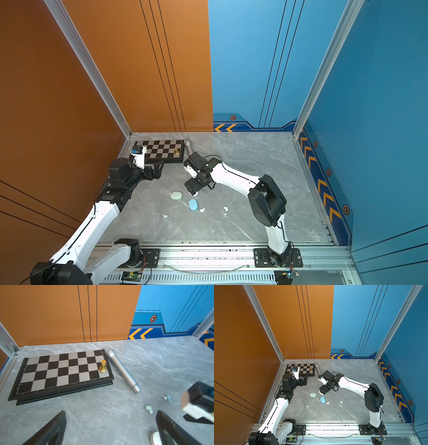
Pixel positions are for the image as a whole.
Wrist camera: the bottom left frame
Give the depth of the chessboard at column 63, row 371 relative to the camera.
33.7 cm
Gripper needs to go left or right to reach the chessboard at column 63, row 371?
left
